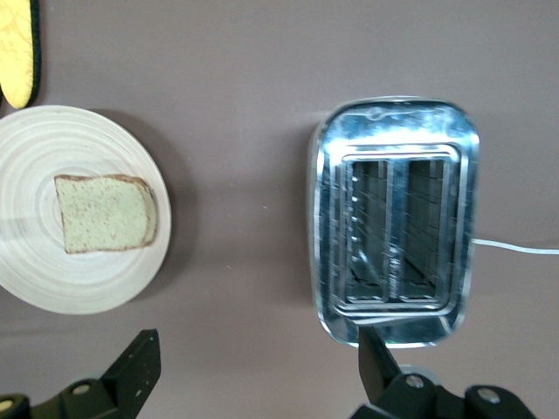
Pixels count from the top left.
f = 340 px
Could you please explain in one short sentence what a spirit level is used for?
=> A spirit level is used to check whether a surface is perfectly horizontal or vertical.
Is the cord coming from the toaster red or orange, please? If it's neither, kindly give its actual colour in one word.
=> White
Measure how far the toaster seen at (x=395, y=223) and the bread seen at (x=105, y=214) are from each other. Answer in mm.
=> 394
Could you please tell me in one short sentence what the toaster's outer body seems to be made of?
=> The toaster's body seems to be made of shiny metal.
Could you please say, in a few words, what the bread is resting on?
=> On the plate.
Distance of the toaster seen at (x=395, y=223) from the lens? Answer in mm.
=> 321
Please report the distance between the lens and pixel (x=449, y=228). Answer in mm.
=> 322
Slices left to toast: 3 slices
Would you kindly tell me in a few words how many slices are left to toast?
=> 3 slices
